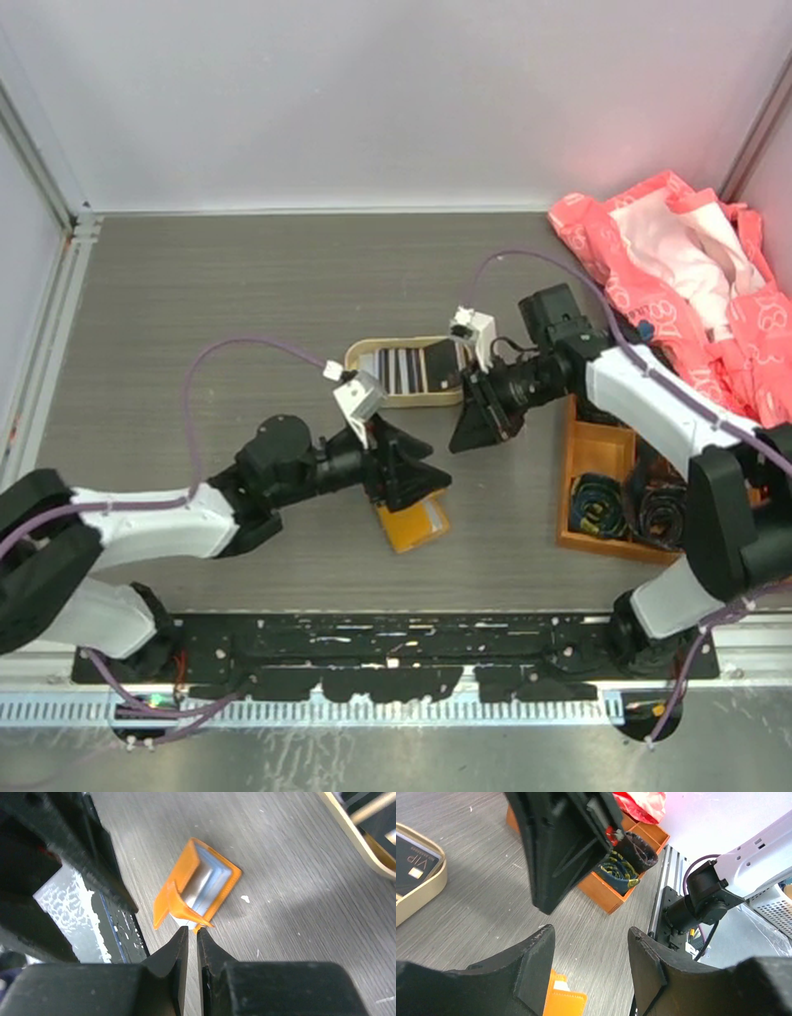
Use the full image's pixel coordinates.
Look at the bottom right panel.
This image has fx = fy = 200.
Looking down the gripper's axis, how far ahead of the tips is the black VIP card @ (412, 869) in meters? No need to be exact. 0.09
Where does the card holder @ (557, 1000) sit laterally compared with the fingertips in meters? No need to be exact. left by 0.03
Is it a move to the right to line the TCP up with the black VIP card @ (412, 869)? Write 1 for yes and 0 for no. 0
